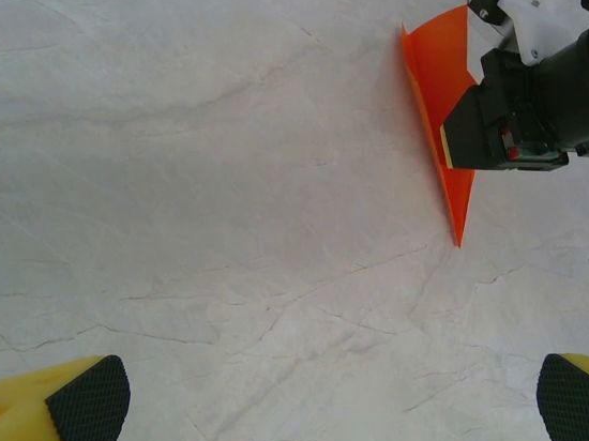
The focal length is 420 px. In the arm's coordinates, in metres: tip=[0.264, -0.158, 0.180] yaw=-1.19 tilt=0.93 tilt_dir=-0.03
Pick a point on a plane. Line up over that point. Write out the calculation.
Plane: at (433, 78)
Where the gripper would land: (191, 380)
Gap right in the image: about 0.166 m
Gap up in the image: about 0.235 m
Image right, in the arm's axes = (cos(yaw), sin(yaw)) = (cos(-1.19), sin(-1.19)) = (0.372, -0.928)
Image up, in the arm's axes = (-sin(yaw), cos(yaw)) = (0.928, 0.372)
Move = gap right * image right + gap up * image up = 0.166 * (0.372, -0.928) + 0.235 * (0.928, 0.372) = (0.280, -0.067) m
New position = tip + move = (0.264, -0.158) + (0.280, -0.067) = (0.544, -0.225) m
Length of the move = sqrt(0.280^2 + (-0.067)^2) = 0.288 m
Lined up to begin with (within 0.02 m)? 0.288 >= 0.02, so no
